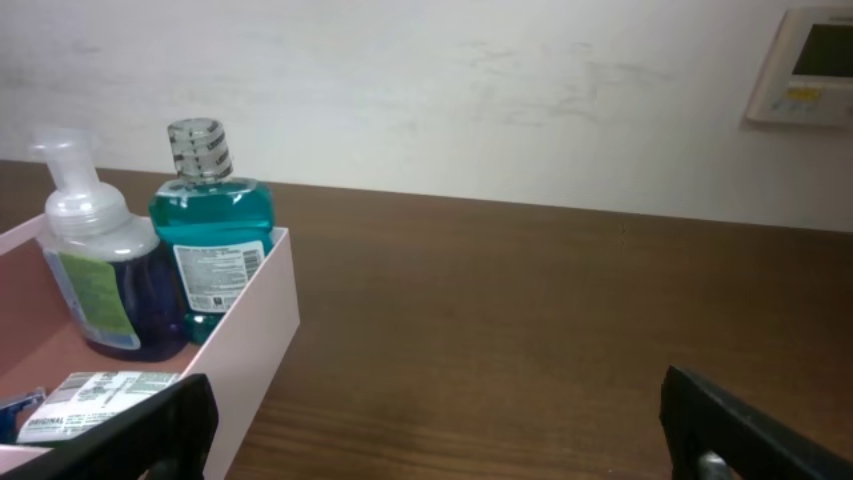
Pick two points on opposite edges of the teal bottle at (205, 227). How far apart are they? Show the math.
True size ≈ 7.5 cm
Edges: (163, 240), (273, 207)
Size in pixels = √((273 − 163)² + (240 − 207)²) = 115 px
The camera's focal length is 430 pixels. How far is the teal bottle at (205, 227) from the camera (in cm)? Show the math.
Depth = focal length × true size ÷ size in pixels = 430 × 7.5 ÷ 115 = 28.0 cm
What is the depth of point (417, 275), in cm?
45.0
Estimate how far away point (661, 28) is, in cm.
50.4
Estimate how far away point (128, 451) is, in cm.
6.9
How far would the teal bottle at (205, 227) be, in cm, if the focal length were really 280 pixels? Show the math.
Depth = focal length × true size ÷ size in pixels = 280 × 7.5 ÷ 115 = 18.3 cm
